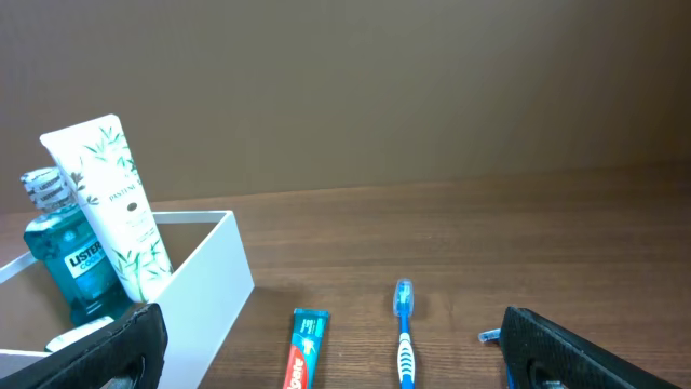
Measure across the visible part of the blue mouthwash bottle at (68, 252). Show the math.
Actual span ≈ 15.0 cm
Endpoints: (24, 175), (103, 314)
Apparent span = √((103 − 24)² + (314 − 175)²) = 160 px
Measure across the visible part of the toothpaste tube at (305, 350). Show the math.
Actual span ≈ 2.4 cm
Endpoints: (291, 348), (318, 352)
Apparent span = √((318 − 291)² + (352 − 348)²) = 27 px
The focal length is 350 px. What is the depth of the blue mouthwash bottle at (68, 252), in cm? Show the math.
Distance = focal length × actual span / apparent span = 350 × 15.0 / 160 = 32.8 cm
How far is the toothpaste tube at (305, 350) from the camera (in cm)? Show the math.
Distance = focal length × actual span / apparent span = 350 × 2.4 / 27 = 31.1 cm
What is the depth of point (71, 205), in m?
0.328
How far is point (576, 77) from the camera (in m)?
0.520
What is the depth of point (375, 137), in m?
0.586
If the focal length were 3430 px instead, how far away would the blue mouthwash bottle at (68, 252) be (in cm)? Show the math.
Distance = focal length × actual span / apparent span = 3430 × 15.0 / 160 = 321.6 cm
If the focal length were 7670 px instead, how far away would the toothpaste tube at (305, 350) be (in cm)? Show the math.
Distance = focal length × actual span / apparent span = 7670 × 2.4 / 27 = 681.8 cm
